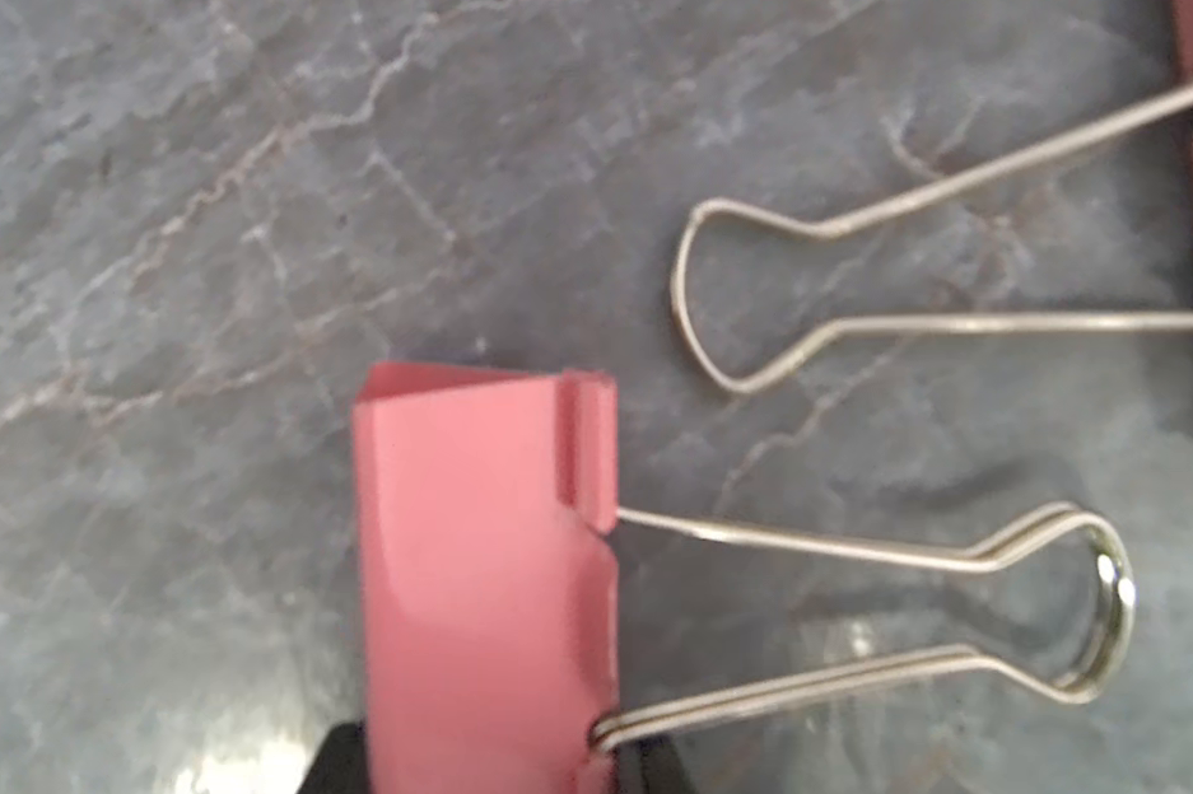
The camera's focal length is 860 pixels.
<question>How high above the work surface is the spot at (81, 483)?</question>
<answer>It's 0 millimeters up.</answer>
